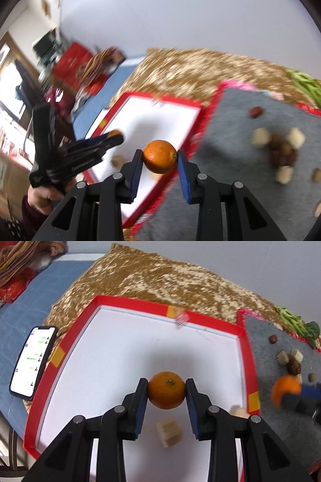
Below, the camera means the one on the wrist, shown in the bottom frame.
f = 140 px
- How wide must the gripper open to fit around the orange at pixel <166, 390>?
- 0.029 metres
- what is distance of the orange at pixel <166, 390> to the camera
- 0.103 metres
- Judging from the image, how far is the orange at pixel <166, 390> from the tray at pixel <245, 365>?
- 0.131 metres
